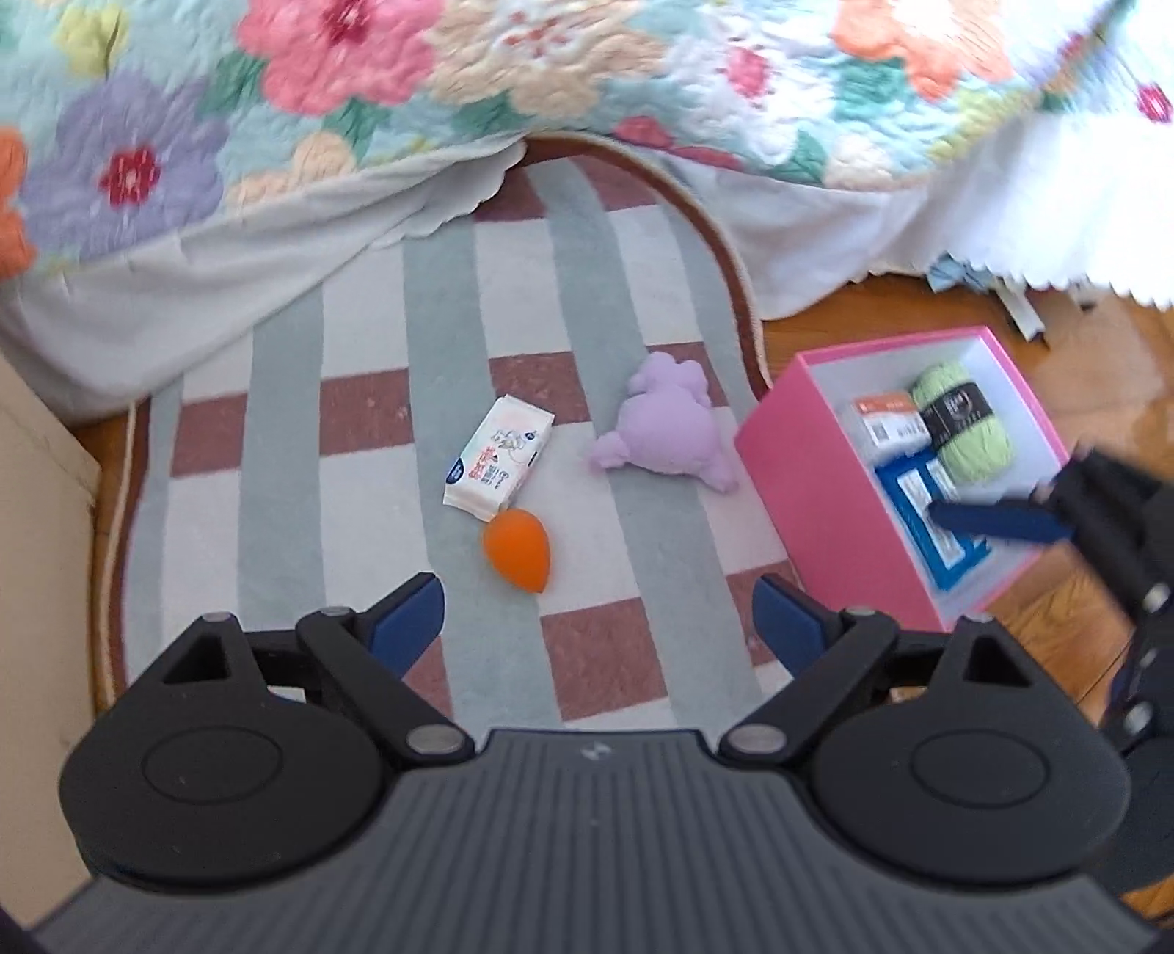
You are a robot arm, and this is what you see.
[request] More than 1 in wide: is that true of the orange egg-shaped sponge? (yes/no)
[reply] Yes.
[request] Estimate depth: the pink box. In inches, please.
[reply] 12.5
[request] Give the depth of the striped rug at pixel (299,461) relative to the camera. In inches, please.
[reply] 13.8
